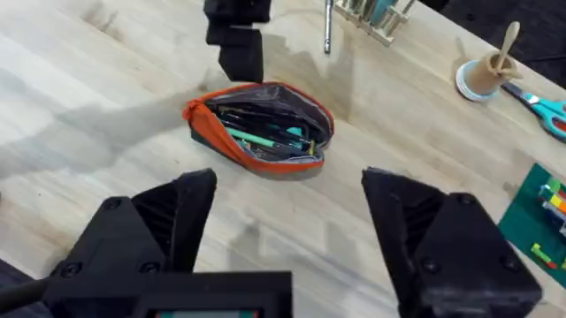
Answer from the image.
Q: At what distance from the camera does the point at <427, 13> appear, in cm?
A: 65.4 centimeters
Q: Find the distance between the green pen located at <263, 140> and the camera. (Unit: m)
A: 0.505 meters
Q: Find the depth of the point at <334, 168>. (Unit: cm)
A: 54.9 centimeters
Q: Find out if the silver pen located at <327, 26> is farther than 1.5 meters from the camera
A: no
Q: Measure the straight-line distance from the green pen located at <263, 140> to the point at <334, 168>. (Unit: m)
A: 0.133 meters
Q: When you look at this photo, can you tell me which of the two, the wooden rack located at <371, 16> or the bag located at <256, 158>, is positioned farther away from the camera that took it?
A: the wooden rack
